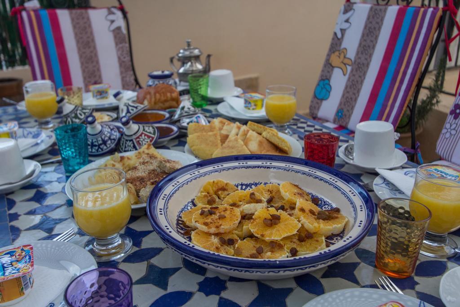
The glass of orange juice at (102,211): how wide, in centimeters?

Roughly 8.8 centimeters.

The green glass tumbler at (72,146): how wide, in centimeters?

Roughly 5.8 centimeters.

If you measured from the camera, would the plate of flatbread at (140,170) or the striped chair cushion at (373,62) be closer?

Looks like the plate of flatbread.

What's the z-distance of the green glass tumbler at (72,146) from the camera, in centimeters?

Approximately 106.2 centimeters.

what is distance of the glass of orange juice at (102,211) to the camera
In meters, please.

Maybe 0.816 meters.

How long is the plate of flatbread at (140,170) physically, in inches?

It measures roughly 9.7 inches.

